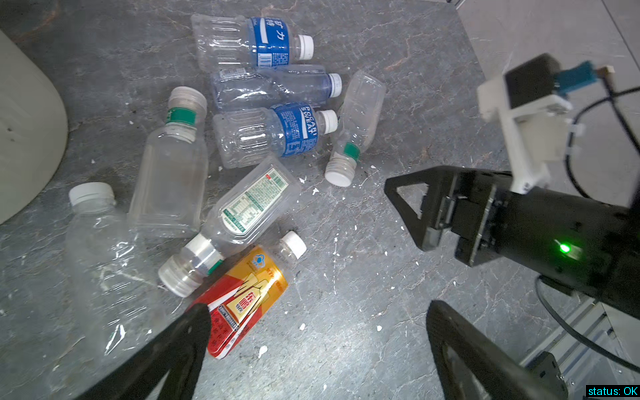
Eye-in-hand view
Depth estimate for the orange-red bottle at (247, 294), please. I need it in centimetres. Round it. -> 22
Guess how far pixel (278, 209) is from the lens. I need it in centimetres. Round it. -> 25
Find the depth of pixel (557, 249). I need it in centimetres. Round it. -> 14
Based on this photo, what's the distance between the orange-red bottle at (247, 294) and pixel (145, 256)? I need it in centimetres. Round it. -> 13
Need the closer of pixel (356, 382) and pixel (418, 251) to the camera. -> pixel (356, 382)
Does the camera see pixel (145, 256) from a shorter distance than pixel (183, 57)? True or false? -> true
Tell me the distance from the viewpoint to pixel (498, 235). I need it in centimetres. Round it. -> 17
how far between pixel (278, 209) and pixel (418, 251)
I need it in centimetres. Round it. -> 25
